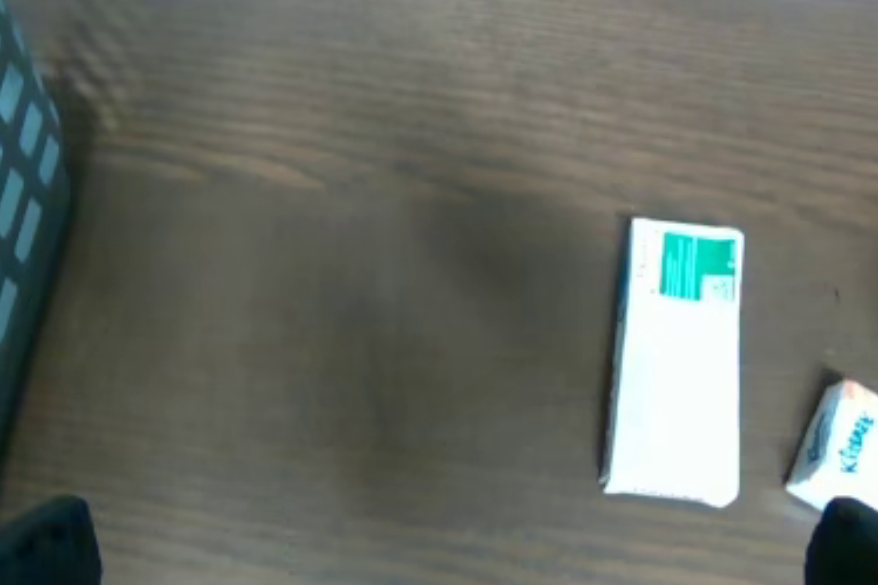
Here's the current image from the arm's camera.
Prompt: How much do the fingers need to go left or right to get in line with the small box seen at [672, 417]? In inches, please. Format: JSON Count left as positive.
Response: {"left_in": -3.6}

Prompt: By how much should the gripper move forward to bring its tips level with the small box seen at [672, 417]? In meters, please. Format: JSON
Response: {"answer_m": 0.184}

